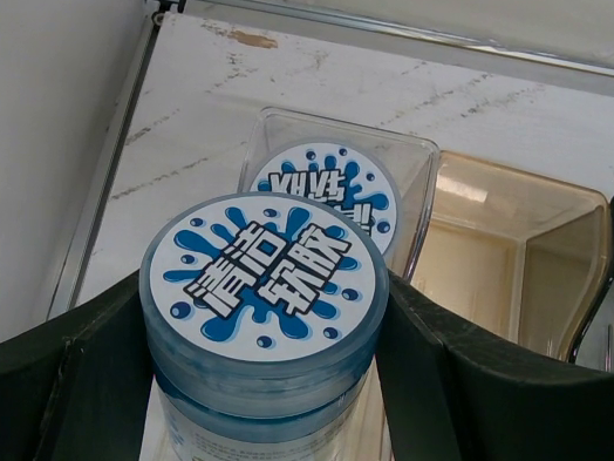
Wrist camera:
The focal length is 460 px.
Say the depth of the spot at pixel x=118, y=452. 10.2 cm.
Measure how far the spot at pixel x=118, y=452 and the spot at pixel x=541, y=225 are from each other. 22.1 cm.
Tell me how far into the scene the spot at pixel x=519, y=33 sits, measured from the camera. 30.6 cm.
Checking: how far is the spot at pixel x=244, y=320 from my camera right now? 10.0 cm.
Depth reading at the spot at pixel x=15, y=24? 19.2 cm.
Give the depth of the spot at pixel x=541, y=225 relative to the camera. 24.0 cm.
Out of the spot at pixel x=482, y=336 and the spot at pixel x=203, y=121, which one is the farther away? The spot at pixel x=203, y=121.
How far are the spot at pixel x=244, y=320 and the spot at pixel x=519, y=33 from each other? 29.8 cm.
